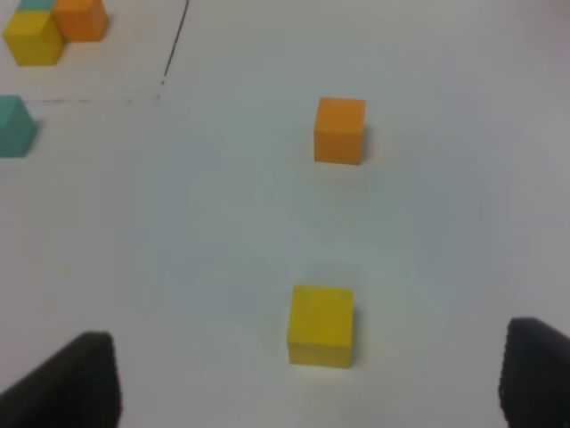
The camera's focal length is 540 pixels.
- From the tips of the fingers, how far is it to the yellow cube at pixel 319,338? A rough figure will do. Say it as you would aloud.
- Eight inches.
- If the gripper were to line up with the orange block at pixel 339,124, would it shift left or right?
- Right.
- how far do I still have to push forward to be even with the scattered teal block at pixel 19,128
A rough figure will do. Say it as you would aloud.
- Fourteen inches.
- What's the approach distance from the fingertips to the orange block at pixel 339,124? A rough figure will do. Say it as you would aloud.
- Twelve inches.
